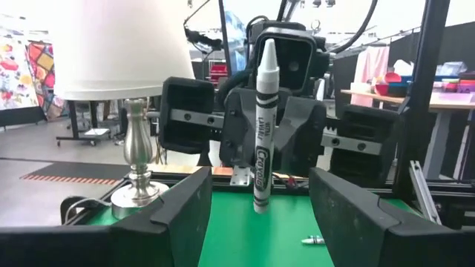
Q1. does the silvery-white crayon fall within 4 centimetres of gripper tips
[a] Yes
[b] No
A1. a

